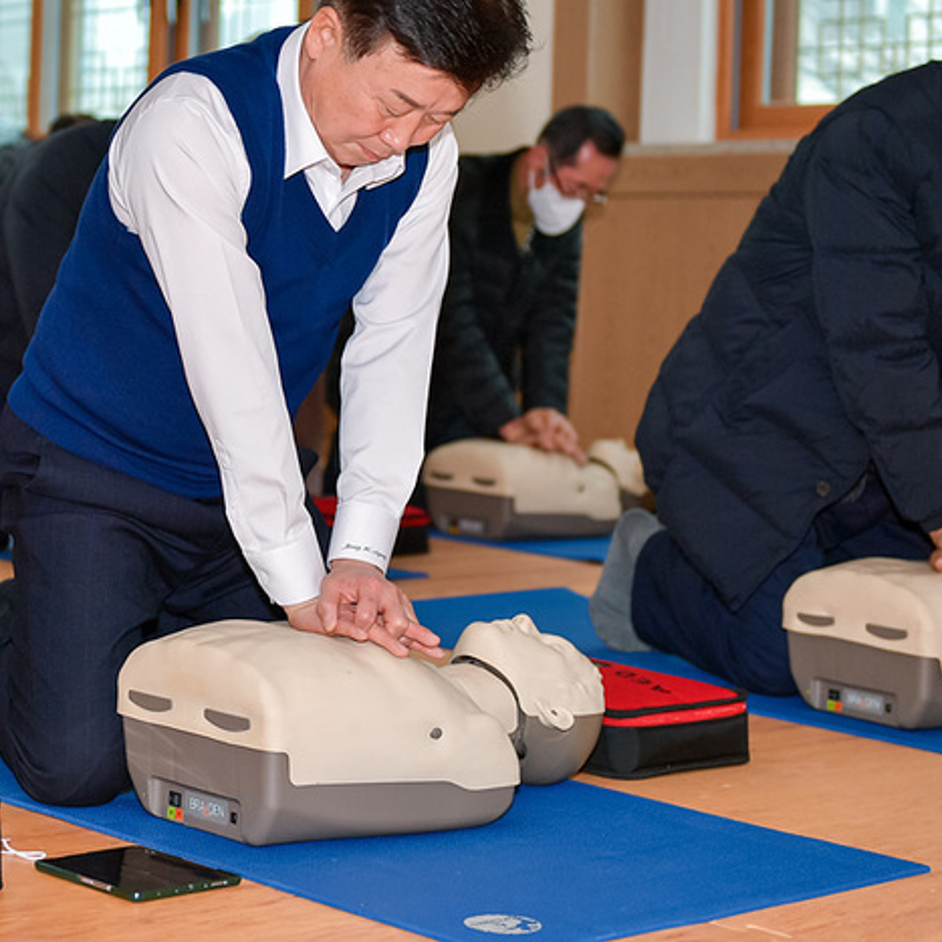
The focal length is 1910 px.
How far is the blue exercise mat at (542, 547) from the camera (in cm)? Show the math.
Edge pixels: (432, 536), (608, 542)
Actual size ≈ 38.4 cm
Size in the image = √((608 - 432)² + (542 - 536)²) = 176 px
Depth = focal length × actual size / size in the image = 1910 × 38.4 / 176 = 416.7 cm
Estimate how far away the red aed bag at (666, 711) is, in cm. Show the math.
Edge pixels: (588, 758), (749, 756)
Actual size ≈ 18.8 cm
Size in the image = √((749 - 588)² + (758 - 756)²) = 161 px
Depth = focal length × actual size / size in the image = 1910 × 18.8 / 161 = 223.0 cm
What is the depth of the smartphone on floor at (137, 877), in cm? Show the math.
Edge pixels: (36, 864), (240, 881)
Actual size ≈ 18.7 cm
Size in the image = √((240 - 36)² + (881 - 864)²) = 205 px
Depth = focal length × actual size / size in the image = 1910 × 18.7 / 205 = 174.2 cm
